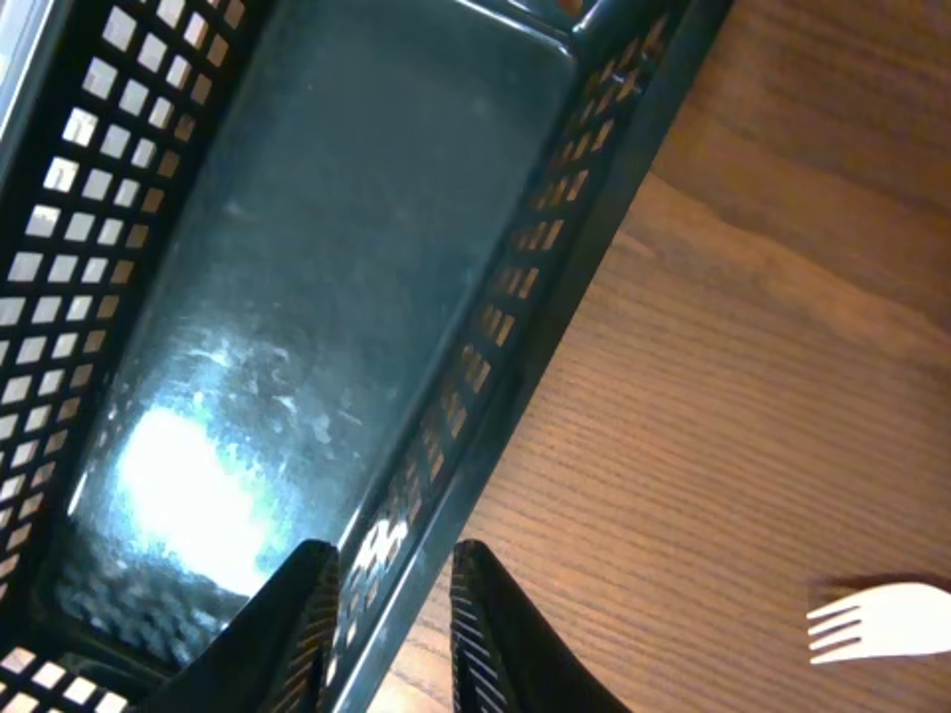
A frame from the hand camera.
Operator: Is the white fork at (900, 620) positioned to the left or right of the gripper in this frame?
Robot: Right.
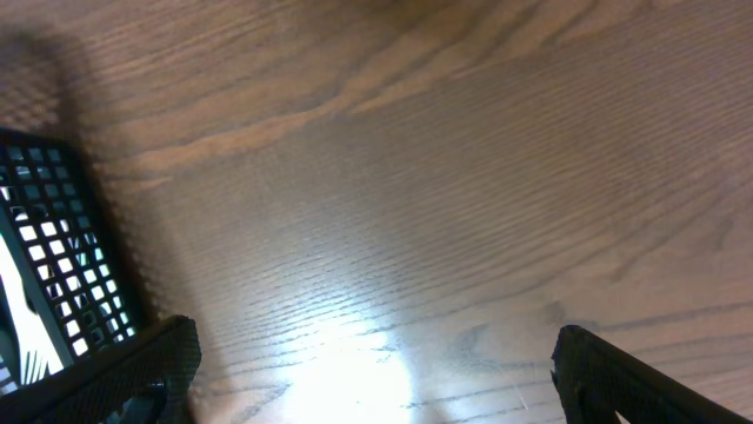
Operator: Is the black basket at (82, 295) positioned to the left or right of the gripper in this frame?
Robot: Left.
